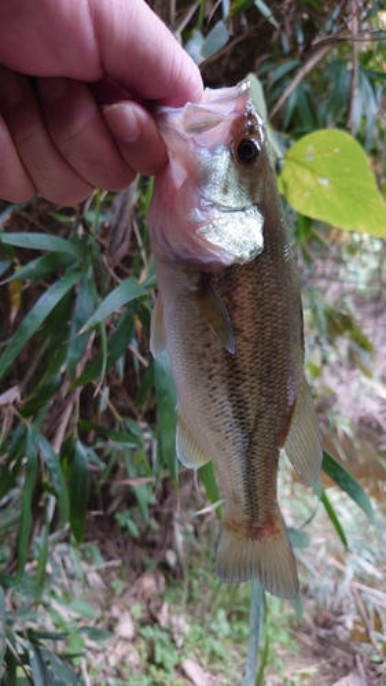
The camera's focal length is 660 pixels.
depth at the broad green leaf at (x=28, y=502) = 15.6 inches
